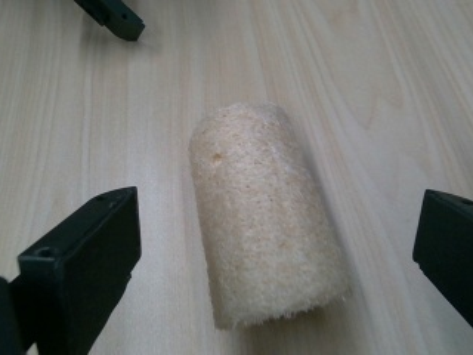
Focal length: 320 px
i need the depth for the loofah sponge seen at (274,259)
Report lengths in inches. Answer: 3.9 in
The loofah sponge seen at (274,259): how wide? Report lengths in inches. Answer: 1.8 in
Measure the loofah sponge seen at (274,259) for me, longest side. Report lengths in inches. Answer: 3.0 in
